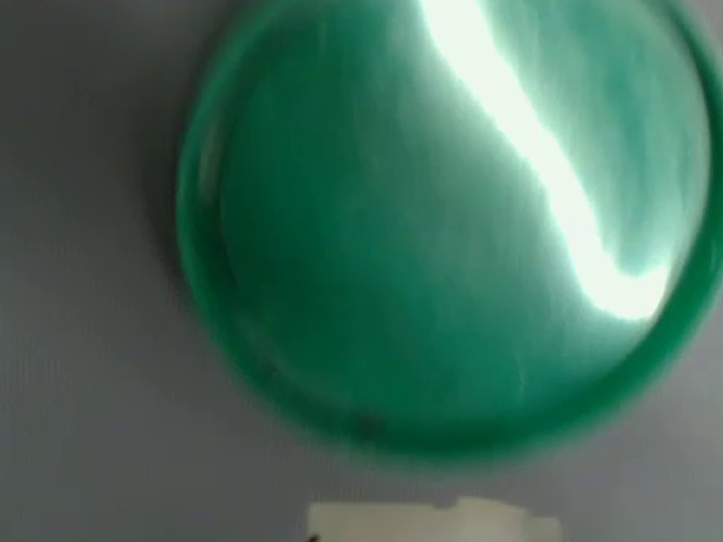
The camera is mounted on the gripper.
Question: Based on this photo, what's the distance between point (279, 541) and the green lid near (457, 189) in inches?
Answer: approx. 3.0 inches

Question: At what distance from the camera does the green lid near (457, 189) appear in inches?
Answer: approx. 6.1 inches

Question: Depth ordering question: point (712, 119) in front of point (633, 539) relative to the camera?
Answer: yes

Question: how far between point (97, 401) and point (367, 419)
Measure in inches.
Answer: approx. 1.8 inches

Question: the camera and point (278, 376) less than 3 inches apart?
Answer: no

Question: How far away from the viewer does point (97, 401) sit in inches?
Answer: approx. 6.6 inches

